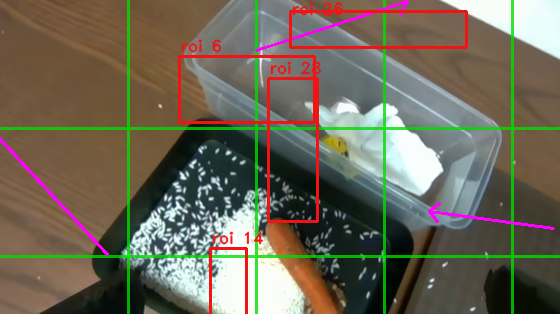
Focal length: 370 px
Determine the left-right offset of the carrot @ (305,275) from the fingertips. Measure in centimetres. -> left by 1.0
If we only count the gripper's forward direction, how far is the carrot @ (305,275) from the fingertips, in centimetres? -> 19.3
